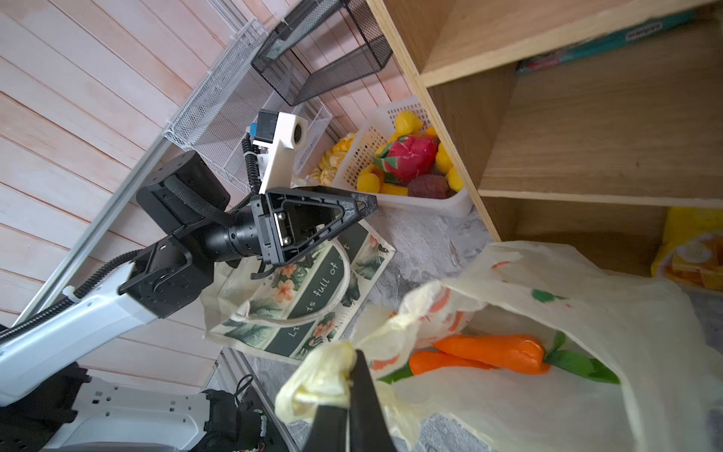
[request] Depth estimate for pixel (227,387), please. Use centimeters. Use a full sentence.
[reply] The depth of pixel (227,387) is 68.5 centimeters.
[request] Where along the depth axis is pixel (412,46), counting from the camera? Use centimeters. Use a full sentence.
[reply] The camera is separated from pixel (412,46) by 19.0 centimeters.
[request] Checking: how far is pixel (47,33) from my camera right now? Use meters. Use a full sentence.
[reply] Along the camera's viewing axis, pixel (47,33) is 0.498 meters out.
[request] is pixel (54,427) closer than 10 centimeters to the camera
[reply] no
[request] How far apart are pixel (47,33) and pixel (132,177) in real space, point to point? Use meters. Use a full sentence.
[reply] The actual distance between pixel (47,33) and pixel (132,177) is close to 0.287 meters.
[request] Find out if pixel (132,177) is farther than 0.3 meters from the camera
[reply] yes
